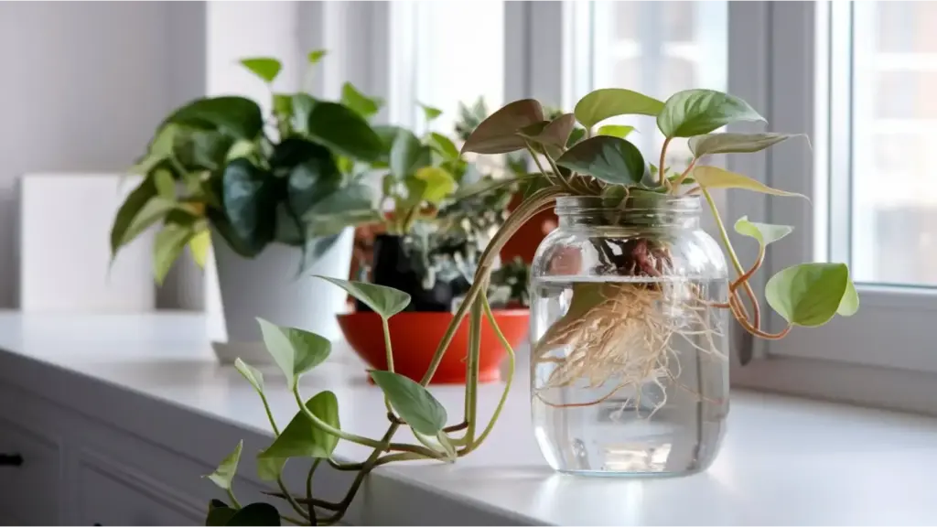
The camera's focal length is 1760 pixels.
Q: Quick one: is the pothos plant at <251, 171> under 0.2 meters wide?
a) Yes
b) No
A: b) No
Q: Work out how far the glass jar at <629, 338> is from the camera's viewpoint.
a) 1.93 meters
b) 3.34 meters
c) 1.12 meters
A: c) 1.12 meters
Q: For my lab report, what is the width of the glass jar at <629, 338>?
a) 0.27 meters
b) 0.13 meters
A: b) 0.13 meters
